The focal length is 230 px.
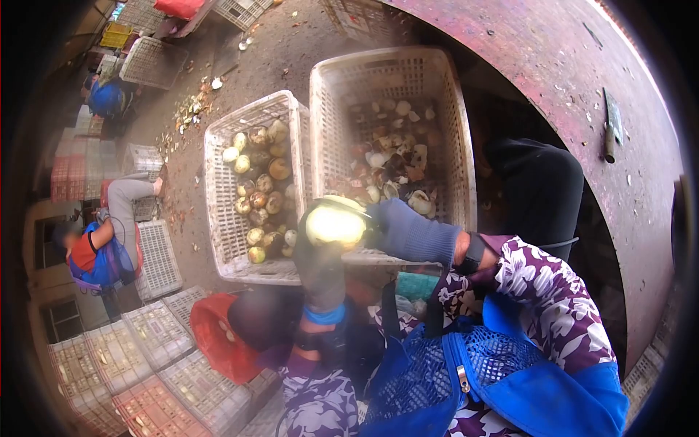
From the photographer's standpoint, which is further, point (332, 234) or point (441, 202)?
point (441, 202)

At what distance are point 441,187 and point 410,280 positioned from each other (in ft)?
1.20

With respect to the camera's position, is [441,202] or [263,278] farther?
[441,202]

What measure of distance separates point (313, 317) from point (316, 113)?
0.44 meters

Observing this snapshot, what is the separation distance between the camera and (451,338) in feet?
0.78

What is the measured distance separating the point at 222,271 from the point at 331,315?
519 millimetres

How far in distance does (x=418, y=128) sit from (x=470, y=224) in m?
0.41

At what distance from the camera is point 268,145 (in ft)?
2.22

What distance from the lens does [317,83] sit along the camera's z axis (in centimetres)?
47.8

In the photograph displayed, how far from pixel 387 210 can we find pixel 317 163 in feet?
0.94

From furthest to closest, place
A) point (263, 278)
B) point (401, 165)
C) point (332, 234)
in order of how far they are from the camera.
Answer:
point (401, 165)
point (263, 278)
point (332, 234)

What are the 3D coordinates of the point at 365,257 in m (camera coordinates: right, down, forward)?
(0.038, 0.058, 0.488)

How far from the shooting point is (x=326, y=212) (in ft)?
0.89

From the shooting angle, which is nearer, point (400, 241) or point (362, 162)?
point (400, 241)

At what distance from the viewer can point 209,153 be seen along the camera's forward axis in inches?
23.67

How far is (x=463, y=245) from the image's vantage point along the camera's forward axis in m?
0.26

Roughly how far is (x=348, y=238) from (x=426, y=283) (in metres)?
0.27

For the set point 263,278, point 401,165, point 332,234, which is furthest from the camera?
point 401,165

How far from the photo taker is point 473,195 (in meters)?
0.40

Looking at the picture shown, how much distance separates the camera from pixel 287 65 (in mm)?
761

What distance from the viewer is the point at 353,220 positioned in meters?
0.28

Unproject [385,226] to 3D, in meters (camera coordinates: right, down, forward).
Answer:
(0.048, -0.005, 0.280)

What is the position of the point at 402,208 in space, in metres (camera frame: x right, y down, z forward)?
(0.070, -0.028, 0.281)
